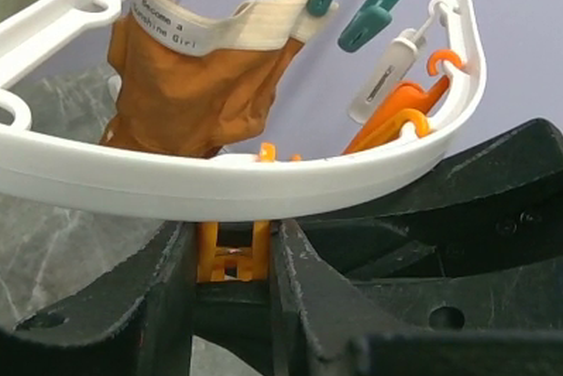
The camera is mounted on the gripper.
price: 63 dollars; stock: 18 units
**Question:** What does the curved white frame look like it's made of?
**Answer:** White plastic

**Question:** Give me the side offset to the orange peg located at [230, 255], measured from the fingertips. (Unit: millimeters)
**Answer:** Left by 2 millimeters.

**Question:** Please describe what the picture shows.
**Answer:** A dark gripper reaches toward an orange clip on a white plastic hanging frame, with a brown garment and other coloured clips behind the rim.

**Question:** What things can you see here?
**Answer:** A white plastic hanging frame, orange, teal and white clips, a piece of brown clothing with a pale waistband, and dark gripper jaws.

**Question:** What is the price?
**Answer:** 63 dollars

